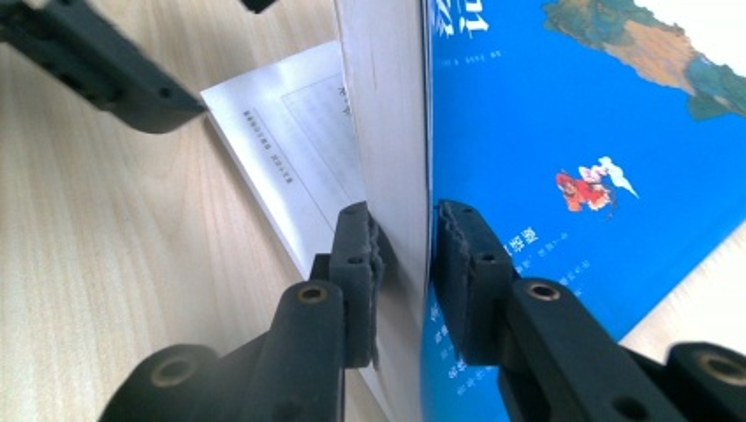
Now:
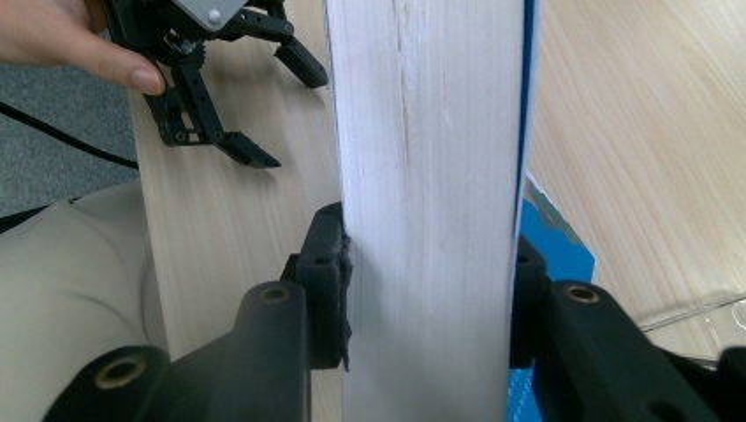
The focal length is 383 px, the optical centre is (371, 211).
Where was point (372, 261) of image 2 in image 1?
moved
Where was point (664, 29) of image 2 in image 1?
out of view
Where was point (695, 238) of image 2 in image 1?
out of view
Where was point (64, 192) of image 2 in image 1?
out of view
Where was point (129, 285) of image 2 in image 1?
out of view
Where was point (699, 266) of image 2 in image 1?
out of view
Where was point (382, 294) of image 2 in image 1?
moved
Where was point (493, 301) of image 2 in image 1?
moved
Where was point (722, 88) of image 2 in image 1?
out of view
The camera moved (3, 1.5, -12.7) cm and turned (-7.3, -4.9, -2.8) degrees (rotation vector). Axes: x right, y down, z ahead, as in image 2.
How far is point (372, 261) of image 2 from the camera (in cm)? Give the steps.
Match in image 1: it moved, so can't triangulate
Depth by eye: about 8.4 cm
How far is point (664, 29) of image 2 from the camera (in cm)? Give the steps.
Match in image 1: out of view, so can't triangulate
Depth by eye: about 35.8 cm
